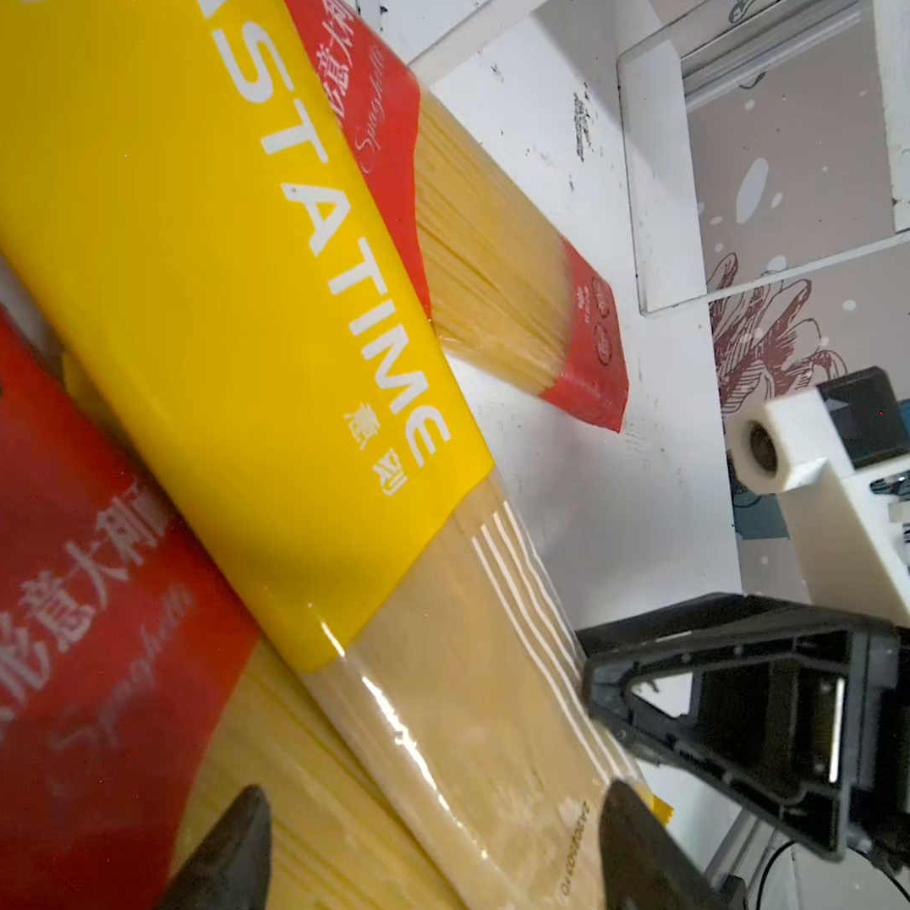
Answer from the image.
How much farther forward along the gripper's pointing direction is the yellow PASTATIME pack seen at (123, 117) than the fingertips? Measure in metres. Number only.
0.056
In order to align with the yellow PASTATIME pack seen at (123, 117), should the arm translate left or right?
left
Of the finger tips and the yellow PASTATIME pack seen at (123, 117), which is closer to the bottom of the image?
the finger tips
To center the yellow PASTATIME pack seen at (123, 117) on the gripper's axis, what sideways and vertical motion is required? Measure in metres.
left 0.053 and up 0.096
